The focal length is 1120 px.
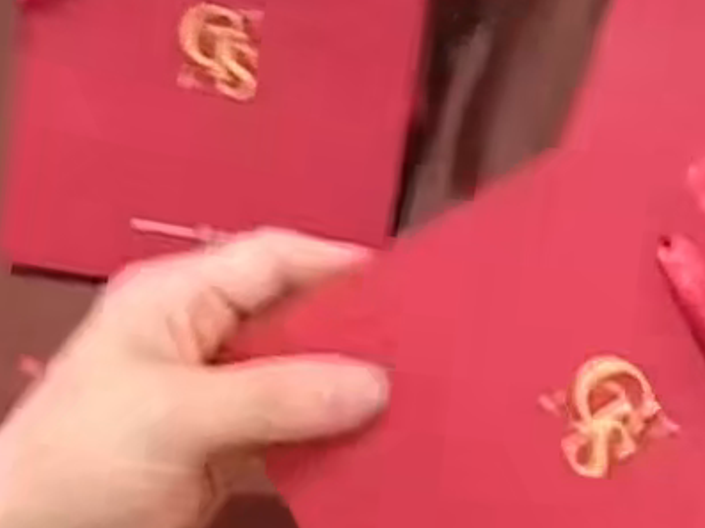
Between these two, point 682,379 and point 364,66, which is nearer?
point 682,379

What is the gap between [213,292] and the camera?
0.974 ft

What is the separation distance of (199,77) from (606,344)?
0.192 m

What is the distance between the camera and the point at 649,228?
1.006ft

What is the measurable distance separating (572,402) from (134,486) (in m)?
0.117

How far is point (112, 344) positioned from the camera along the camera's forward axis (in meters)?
0.281

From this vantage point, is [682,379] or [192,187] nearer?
[682,379]

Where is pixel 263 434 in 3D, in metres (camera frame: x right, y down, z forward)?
(-0.022, 0.043, 0.284)

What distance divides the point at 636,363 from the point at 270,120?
178mm

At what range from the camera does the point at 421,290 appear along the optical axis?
30.7 centimetres

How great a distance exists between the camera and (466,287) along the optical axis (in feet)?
1.005

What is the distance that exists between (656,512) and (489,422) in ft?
0.174

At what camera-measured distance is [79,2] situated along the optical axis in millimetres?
416

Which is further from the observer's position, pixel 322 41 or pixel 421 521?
pixel 322 41

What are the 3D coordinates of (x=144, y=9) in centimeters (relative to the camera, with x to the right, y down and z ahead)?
(-7.3, -9.0, 41.7)

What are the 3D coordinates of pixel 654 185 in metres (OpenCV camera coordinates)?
(0.084, -0.022, 0.309)

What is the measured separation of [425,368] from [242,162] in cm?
14.9

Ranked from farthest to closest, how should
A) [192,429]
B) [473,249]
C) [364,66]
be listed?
[364,66]
[473,249]
[192,429]

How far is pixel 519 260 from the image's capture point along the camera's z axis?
12.07 inches

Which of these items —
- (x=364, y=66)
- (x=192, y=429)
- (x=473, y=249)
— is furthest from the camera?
(x=364, y=66)

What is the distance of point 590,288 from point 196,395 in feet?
0.360

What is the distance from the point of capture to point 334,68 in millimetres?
415

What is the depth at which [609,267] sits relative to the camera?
1.001 ft
